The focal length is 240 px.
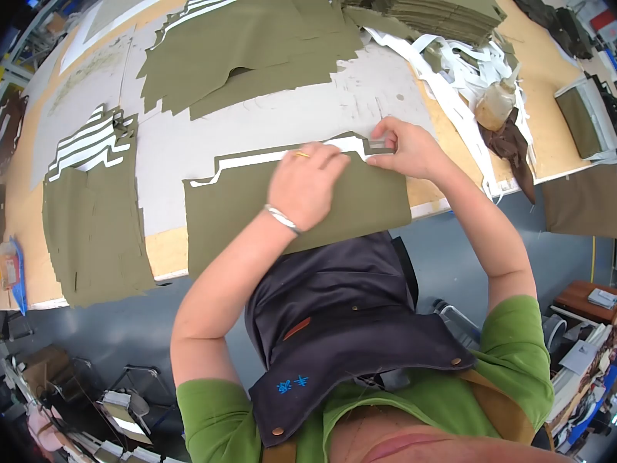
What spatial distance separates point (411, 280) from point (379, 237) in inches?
4.48

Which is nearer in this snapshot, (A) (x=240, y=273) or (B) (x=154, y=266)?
(A) (x=240, y=273)

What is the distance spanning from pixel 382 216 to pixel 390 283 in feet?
0.515

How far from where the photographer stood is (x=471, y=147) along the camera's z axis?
1.131ft

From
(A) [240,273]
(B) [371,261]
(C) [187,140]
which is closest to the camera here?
(A) [240,273]

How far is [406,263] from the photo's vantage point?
467 mm

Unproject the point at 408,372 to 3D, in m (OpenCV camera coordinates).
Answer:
(0.110, 0.159, 0.216)

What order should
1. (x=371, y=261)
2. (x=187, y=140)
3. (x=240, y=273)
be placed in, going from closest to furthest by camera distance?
(x=240, y=273), (x=187, y=140), (x=371, y=261)

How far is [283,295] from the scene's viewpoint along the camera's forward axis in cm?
44.9

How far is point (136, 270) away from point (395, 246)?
527 mm

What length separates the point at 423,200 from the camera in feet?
1.138

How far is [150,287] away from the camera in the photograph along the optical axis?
34.9cm

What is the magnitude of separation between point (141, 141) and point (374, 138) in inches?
16.76

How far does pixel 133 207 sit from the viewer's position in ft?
1.129

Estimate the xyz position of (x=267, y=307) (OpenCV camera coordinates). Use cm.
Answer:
(-8.1, 15.1, 45.2)

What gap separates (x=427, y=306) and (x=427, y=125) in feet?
3.362

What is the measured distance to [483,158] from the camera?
1.131 feet

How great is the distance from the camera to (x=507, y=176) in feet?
1.134

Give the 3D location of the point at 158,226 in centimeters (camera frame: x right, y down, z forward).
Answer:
(-26.0, -0.7, 35.4)

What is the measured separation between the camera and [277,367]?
0.889ft

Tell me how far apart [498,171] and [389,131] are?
0.248 m
